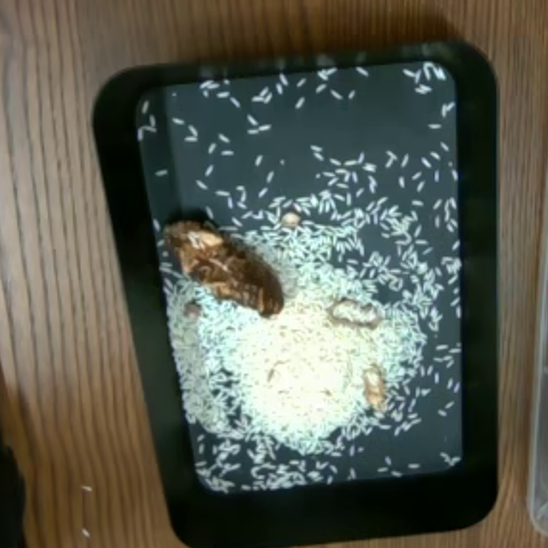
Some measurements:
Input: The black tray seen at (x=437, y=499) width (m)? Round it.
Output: Just about 0.21 m.
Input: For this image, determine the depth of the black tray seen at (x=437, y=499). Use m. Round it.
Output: I'd say 0.39 m.
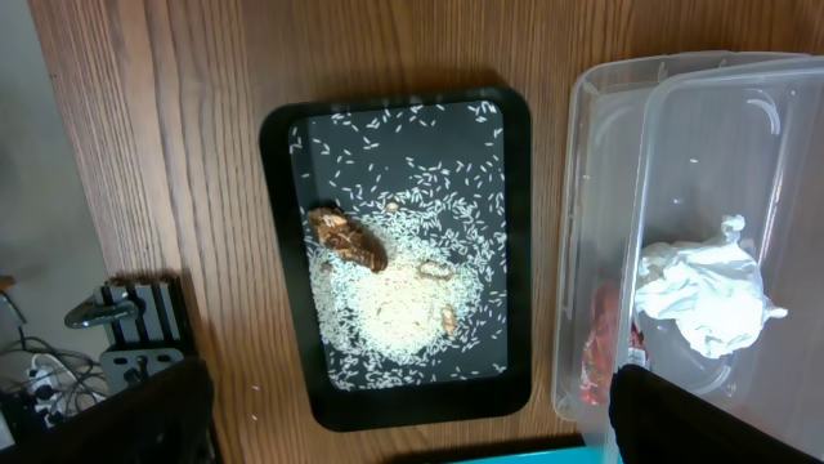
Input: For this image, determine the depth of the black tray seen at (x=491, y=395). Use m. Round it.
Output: I'd say 0.39 m.
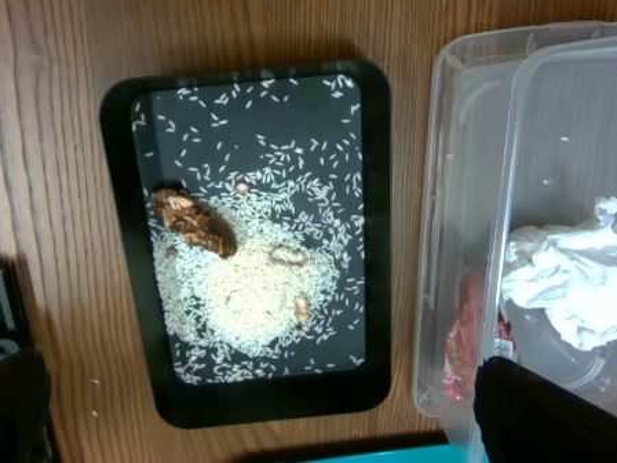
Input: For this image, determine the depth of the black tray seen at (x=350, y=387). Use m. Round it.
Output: I'd say 0.39 m.
